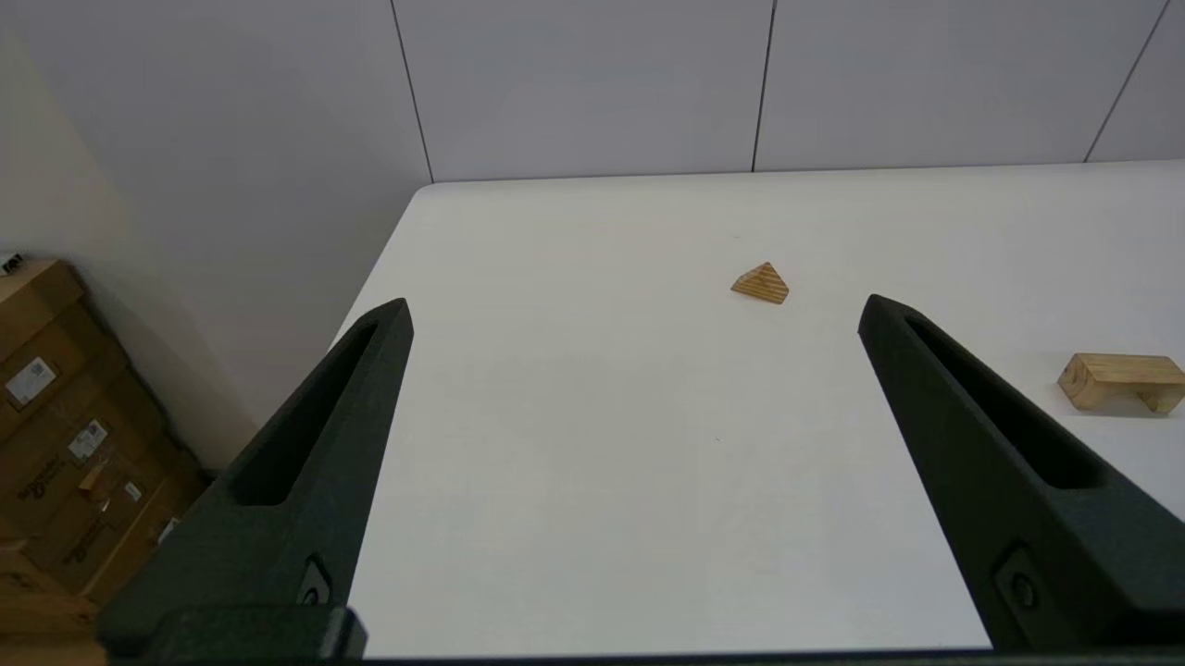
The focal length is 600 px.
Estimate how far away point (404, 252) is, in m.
0.610
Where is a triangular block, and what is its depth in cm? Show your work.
Location: (763, 285)
Edges: (743, 274), (787, 287)
Span in pixels = √((787 − 743)² + (287 − 274)²) = 46 px
Real span ≈ 4.1 cm
Depth = focal length × real span / span in pixels = 600 × 4.1 / 46 = 53.5 cm
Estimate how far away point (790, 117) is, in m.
0.684
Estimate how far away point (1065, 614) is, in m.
0.068
